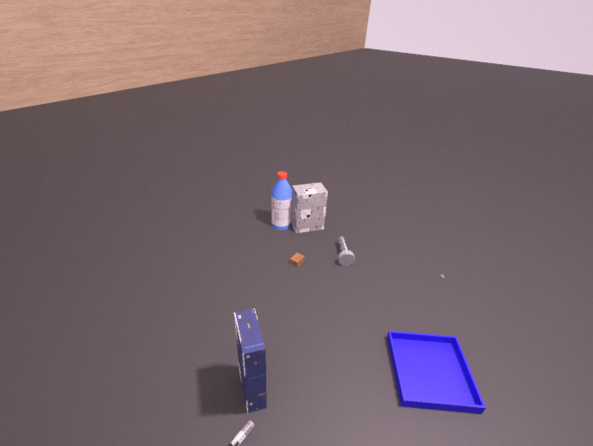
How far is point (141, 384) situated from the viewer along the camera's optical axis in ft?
2.228

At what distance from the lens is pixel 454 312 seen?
883mm

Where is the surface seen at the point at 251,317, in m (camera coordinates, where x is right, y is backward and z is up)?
(-0.081, -0.597, -0.168)

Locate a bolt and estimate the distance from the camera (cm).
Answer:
[345,255], 98.4 cm

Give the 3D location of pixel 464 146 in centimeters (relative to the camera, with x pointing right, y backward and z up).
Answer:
(91.0, -183.9, 41.8)

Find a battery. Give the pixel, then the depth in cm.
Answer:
(242,435), 60.4 cm

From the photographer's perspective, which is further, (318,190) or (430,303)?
(318,190)

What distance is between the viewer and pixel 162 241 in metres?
1.061

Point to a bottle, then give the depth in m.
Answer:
(281, 203), 1.077 m

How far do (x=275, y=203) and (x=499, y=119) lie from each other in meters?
1.943

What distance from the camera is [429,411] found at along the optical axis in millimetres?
673

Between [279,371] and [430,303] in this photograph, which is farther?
[430,303]

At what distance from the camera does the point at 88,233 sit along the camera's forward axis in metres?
1.076

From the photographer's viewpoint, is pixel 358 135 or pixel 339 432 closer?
pixel 339 432

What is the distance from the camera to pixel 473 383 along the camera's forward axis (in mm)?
704

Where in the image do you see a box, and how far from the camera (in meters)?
(309, 207), 1.082 meters

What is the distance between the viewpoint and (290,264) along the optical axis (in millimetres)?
1000

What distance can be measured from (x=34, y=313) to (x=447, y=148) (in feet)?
6.176

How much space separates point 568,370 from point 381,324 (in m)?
0.399

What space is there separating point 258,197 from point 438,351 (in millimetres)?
813

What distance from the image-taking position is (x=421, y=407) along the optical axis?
675mm
